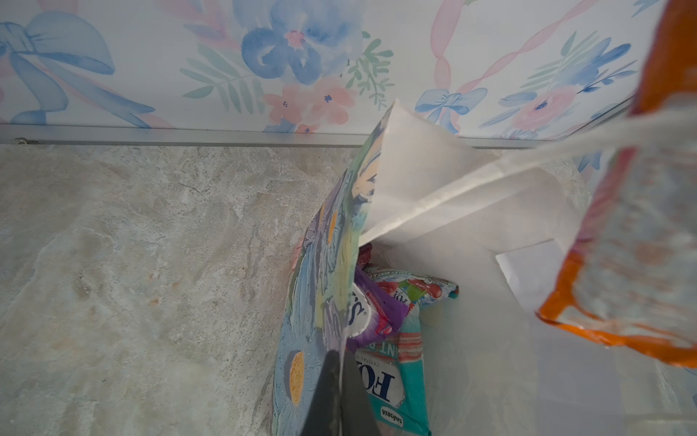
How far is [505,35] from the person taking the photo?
359mm

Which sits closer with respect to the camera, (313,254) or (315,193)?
(313,254)

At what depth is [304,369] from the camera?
12.8 centimetres

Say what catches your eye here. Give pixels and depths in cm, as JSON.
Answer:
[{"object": "teal packet", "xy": [411, 377], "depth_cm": 20.8}, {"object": "purple packet", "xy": [371, 291], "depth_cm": 21.1}]

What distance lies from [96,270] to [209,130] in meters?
0.22

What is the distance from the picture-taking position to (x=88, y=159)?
0.31 meters

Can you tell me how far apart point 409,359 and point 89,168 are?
42.2 centimetres

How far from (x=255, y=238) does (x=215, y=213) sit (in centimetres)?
6.1

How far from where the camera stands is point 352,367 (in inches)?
3.23

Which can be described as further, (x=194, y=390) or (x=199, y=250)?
(x=199, y=250)

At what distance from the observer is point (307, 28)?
11.27 inches

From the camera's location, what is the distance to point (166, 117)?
350 mm

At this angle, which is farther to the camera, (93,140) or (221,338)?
(93,140)

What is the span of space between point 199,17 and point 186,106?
12.3cm

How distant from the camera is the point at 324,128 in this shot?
17.49 inches

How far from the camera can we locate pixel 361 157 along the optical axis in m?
0.11

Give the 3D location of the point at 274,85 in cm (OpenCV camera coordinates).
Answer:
(-9.7, -18.1, 34.4)

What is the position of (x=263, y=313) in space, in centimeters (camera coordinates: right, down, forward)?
(-10.2, 10.7, 31.3)
